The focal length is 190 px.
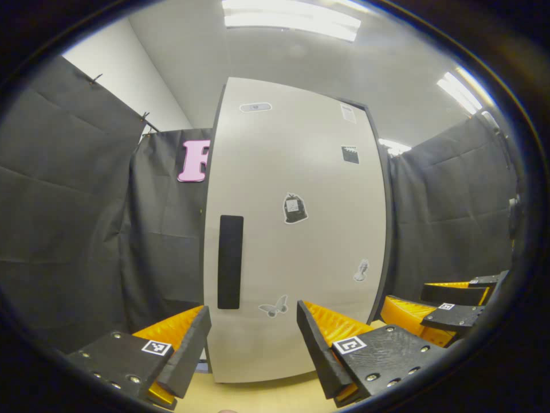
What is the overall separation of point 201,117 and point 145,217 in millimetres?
2472

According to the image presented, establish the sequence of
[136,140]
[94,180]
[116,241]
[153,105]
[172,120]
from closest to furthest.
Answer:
[94,180] < [116,241] < [136,140] < [153,105] < [172,120]

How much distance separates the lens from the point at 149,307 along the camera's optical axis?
2.240 ft

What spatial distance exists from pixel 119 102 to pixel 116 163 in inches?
18.86

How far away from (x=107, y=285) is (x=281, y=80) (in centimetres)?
276.9

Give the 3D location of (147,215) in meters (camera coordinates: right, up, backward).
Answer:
(-0.684, -0.057, -0.817)

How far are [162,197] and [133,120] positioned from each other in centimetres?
69.3

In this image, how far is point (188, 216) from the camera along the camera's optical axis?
0.898 meters

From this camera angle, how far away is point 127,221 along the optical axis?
0.775 meters

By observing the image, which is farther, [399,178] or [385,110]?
[385,110]

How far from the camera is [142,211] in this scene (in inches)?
31.92

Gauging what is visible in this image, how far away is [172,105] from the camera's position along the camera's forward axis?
1842 mm

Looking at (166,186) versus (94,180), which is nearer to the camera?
(94,180)

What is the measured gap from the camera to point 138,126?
909mm

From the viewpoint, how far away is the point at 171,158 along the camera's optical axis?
988 millimetres

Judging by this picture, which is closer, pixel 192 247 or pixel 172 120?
pixel 192 247

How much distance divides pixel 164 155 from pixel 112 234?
64.6 cm

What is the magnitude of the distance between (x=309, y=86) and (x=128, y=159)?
87.86 inches

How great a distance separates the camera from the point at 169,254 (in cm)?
79.5

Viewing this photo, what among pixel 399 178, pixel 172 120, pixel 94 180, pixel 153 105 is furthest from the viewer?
pixel 172 120

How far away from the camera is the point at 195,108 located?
88.95 inches

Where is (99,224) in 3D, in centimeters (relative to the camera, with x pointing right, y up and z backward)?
(-86.5, -10.1, -59.5)

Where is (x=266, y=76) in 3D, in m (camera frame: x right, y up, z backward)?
(-0.028, 1.825, -1.737)
